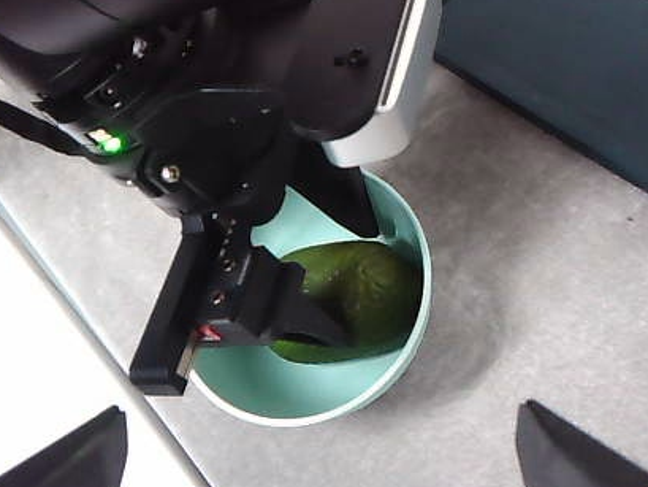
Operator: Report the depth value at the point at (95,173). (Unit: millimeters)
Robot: 447 millimeters
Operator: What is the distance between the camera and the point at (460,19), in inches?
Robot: 15 inches
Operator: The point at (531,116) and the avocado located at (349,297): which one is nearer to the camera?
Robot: the avocado located at (349,297)
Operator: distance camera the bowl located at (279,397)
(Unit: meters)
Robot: 0.32 meters
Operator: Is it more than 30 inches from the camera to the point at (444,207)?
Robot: no
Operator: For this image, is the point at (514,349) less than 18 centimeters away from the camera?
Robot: no
